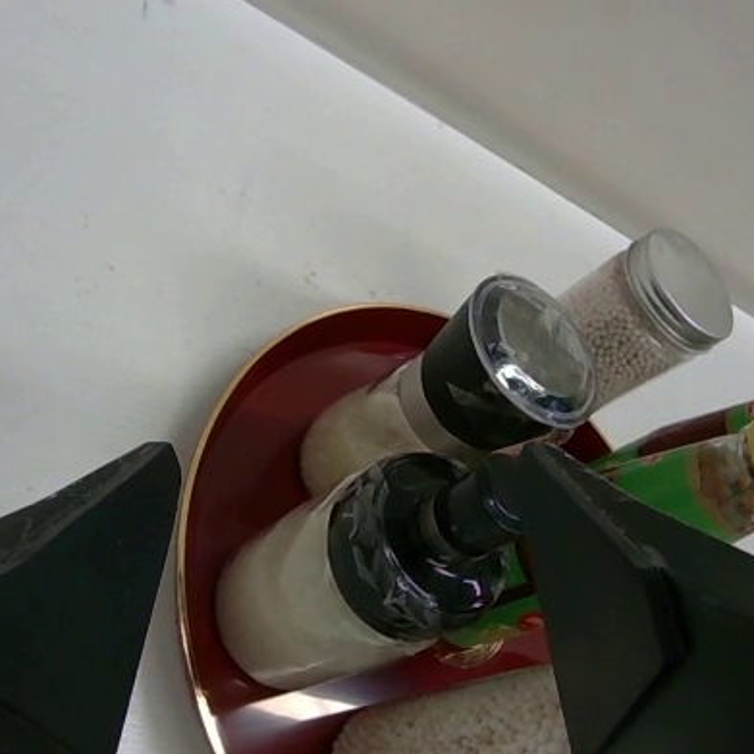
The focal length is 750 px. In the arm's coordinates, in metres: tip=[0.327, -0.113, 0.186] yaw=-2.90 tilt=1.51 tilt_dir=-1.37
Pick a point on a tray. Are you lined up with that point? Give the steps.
Tray: at (270, 737)
Where the gripper would land if it went straight down: (80, 656)
Error right in the image ≈ 0.077 m
Error up in the image ≈ -0.019 m
Image right, in the arm's axes = (cos(yaw), sin(yaw)) = (cos(-2.90), sin(-2.90)) = (-0.971, -0.239)
Image up, in the arm's axes = (-sin(yaw), cos(yaw)) = (0.239, -0.971)
Move = error right * image right + error up * image up = 0.077 * (-0.971, -0.239) + (-0.019) * (0.239, -0.971) = (-0.079, 0.000) m
Target = tip + move = (0.327, -0.113) + (-0.079, 0.000) = (0.248, -0.113) m
Distance to move = sqrt((-0.079)^2 + 0.000^2) = 0.079 m
Lined up (within 0.02 m)? 0.079 >= 0.02, so no
